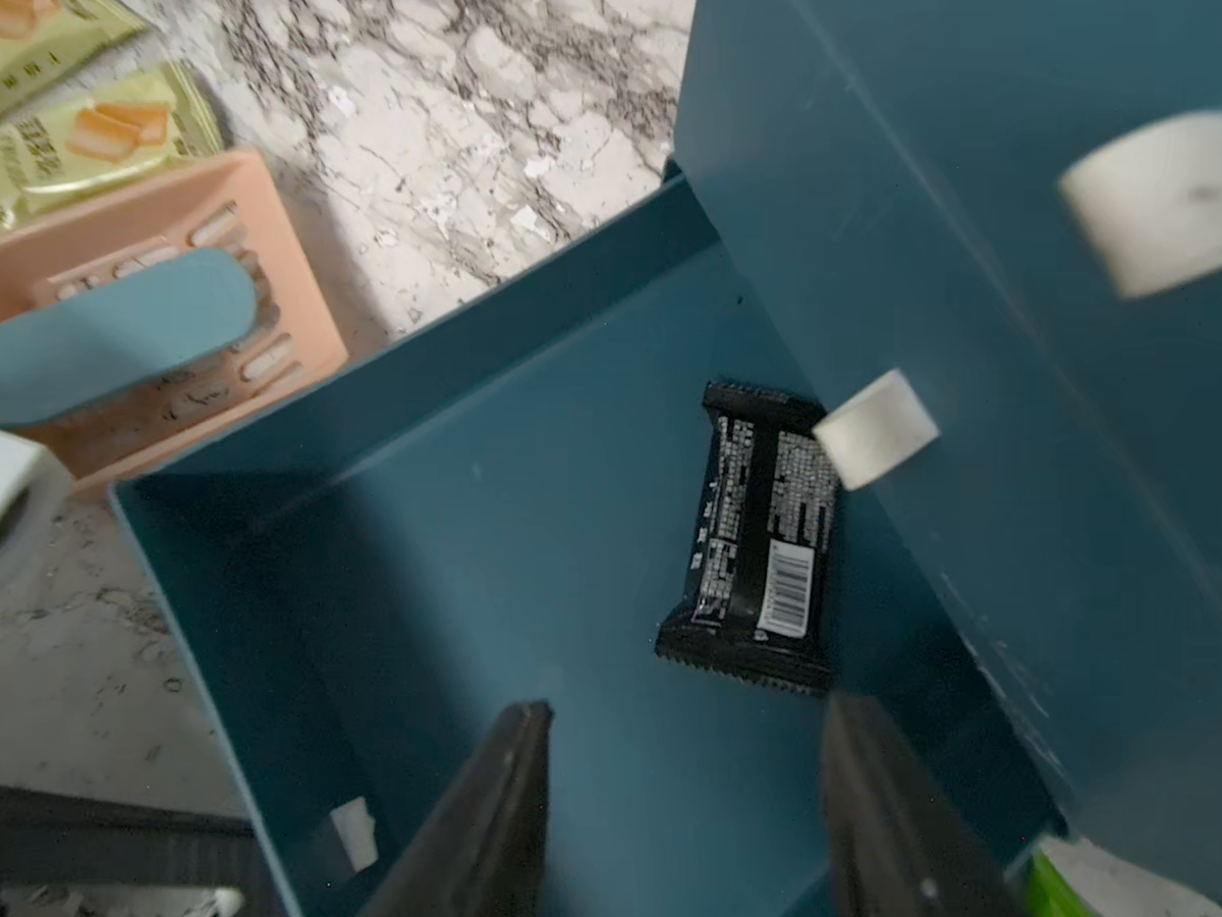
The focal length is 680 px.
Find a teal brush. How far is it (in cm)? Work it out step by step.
Position in the image: (109, 333)
Endpoints: (60, 302), (98, 404)
Apparent span = √((98 − 60)² + (404 − 302)²) = 109 px
Actual span ≈ 3.3 cm
Distance = focal length × actual span / apparent span = 680 × 3.3 / 109 = 20.6 cm
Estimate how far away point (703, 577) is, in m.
0.212
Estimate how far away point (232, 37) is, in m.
0.276
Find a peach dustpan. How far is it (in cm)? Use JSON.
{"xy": [109, 234], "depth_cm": 23.0}
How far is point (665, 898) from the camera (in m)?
0.197
